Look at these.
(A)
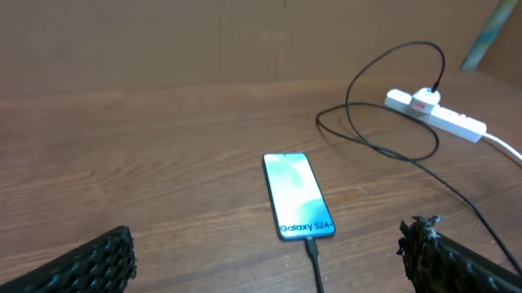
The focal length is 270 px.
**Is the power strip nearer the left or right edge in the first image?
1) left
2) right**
2)

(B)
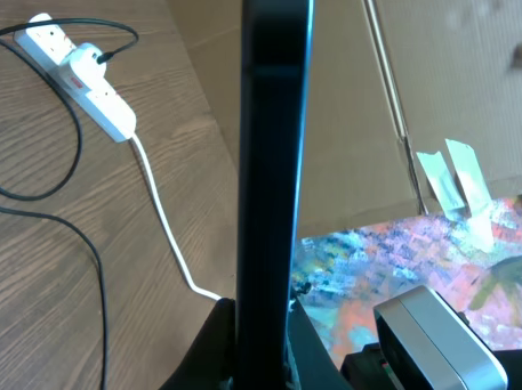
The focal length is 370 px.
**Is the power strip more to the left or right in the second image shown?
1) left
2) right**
1)

